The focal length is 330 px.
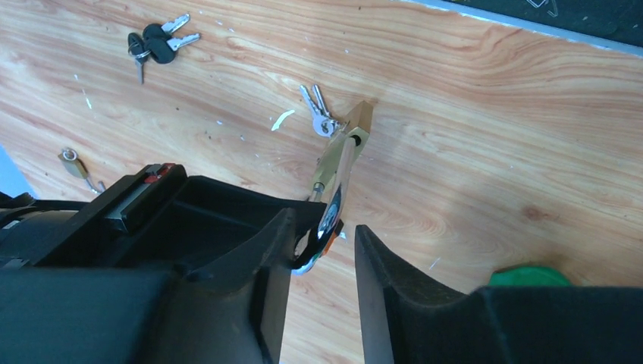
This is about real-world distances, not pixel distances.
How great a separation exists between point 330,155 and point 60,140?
47.1 cm

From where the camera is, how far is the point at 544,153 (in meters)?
0.210

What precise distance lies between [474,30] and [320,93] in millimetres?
111

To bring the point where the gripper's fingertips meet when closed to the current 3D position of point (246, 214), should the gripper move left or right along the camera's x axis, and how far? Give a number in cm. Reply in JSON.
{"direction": "left", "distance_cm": 4.2}

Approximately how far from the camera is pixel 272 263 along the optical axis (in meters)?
0.093

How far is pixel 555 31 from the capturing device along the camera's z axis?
17.1 centimetres

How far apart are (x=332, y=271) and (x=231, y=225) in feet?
0.816

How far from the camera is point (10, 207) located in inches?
7.23

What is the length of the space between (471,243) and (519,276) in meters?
0.045

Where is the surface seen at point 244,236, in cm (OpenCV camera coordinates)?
(-4.1, 2.5, 16.0)

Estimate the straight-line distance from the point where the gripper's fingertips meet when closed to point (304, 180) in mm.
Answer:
169

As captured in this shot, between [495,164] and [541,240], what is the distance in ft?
0.259

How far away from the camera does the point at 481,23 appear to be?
18.0cm

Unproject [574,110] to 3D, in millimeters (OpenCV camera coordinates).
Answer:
(144, -44, 188)

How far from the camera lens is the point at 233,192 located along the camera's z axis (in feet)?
0.601

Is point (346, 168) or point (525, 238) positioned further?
point (525, 238)

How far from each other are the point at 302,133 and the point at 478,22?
0.498 feet

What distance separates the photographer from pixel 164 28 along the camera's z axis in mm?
264

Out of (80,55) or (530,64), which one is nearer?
(530,64)

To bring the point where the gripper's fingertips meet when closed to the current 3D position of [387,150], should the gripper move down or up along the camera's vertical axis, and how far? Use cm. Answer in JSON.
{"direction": "up", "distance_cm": 4.6}

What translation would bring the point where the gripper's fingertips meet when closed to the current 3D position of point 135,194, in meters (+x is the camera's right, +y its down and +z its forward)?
(-0.091, -0.014, 0.005)

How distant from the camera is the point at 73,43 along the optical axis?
32.5 centimetres

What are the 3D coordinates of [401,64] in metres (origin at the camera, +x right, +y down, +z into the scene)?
(0.048, -0.078, 0.212)

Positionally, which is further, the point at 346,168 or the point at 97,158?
the point at 97,158

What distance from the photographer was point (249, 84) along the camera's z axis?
26.9 cm

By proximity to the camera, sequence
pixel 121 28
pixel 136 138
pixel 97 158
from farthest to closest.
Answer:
pixel 97 158 → pixel 136 138 → pixel 121 28

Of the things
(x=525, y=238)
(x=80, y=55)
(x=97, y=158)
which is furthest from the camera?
(x=97, y=158)
